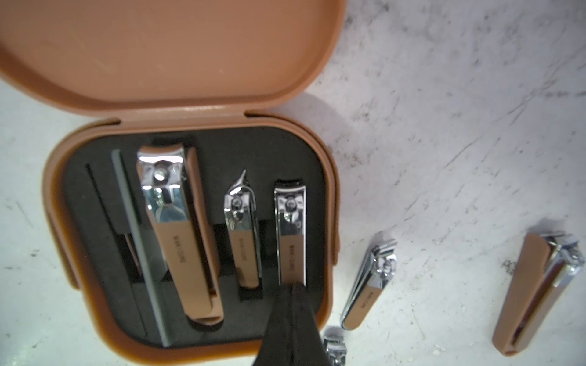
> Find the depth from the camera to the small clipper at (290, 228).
8.7 centimeters.
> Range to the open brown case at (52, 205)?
7.5 centimeters.
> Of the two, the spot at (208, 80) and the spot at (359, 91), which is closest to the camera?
The spot at (208, 80).
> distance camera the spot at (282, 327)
6.9 centimeters.
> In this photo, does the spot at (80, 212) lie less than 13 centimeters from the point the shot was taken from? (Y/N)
Y.
